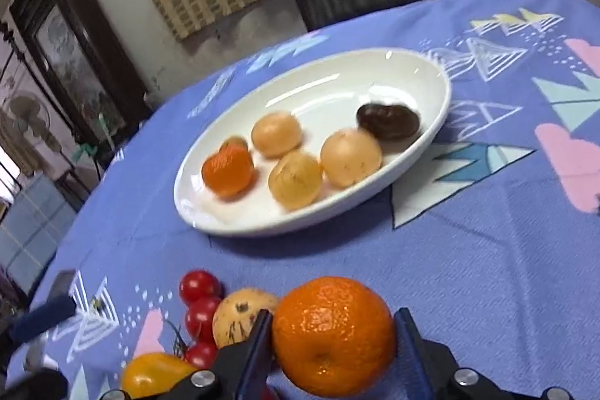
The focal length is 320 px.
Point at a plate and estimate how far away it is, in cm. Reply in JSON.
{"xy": [324, 92], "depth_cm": 32.2}
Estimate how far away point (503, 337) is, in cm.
12.5
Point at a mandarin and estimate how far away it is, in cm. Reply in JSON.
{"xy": [333, 332], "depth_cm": 10.0}
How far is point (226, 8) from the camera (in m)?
1.055
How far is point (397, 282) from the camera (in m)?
0.165
